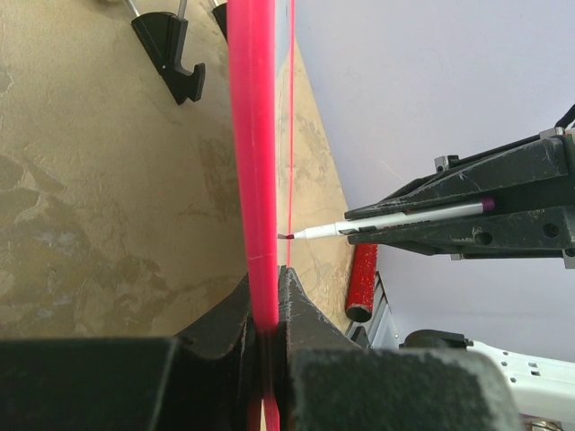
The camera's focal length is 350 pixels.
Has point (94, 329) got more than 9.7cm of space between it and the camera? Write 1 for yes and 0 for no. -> 1
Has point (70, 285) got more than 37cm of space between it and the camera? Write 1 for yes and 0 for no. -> 0
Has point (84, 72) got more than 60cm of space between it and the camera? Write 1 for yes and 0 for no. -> 0
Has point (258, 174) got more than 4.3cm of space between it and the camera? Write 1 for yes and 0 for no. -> 1
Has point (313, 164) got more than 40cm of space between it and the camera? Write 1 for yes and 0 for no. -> 1
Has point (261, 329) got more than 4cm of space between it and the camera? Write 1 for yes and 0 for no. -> 1
